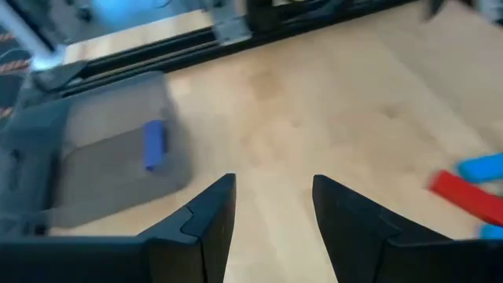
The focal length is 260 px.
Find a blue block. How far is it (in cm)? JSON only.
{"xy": [481, 169], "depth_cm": 27.4}
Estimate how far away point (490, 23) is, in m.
0.421
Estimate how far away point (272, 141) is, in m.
0.339
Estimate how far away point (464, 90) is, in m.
0.351
